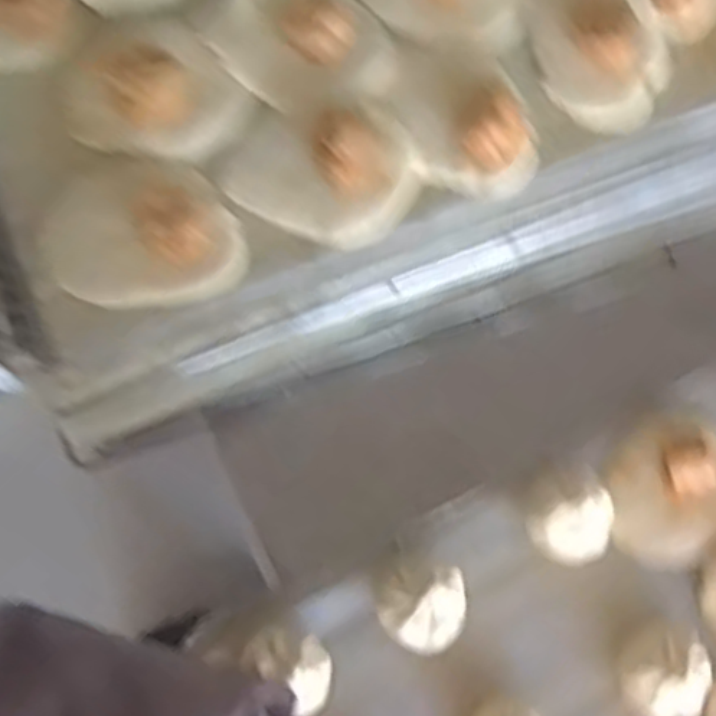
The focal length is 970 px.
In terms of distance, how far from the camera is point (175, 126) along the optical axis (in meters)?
0.604

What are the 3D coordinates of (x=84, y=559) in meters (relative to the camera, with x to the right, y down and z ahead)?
(-0.392, 0.297, 1.461)

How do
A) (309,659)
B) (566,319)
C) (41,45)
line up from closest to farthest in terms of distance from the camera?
1. (309,659)
2. (41,45)
3. (566,319)

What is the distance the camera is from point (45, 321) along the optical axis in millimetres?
594

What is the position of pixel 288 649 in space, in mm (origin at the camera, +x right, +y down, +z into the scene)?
(-40, 171, 565)

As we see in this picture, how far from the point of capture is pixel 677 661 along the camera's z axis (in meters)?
0.537

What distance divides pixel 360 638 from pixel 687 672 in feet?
0.671

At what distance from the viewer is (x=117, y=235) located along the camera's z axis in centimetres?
57.6

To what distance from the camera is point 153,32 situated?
0.618 metres

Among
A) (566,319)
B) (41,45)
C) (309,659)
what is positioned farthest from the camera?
(566,319)

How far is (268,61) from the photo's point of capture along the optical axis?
0.609m

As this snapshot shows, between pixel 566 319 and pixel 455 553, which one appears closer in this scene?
pixel 455 553

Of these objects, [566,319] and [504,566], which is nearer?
[504,566]

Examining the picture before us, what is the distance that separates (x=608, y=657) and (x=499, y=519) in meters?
0.111

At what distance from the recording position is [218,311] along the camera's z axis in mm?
596

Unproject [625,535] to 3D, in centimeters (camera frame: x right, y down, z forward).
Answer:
(17.0, 11.3, 59.3)

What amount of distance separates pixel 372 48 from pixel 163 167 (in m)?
0.143

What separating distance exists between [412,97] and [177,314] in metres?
0.192

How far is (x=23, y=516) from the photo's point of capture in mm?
1418

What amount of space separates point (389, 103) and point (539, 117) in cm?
9.2

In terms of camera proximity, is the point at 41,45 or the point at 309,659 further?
the point at 41,45

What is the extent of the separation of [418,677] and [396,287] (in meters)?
0.251

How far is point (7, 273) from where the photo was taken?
62.2cm
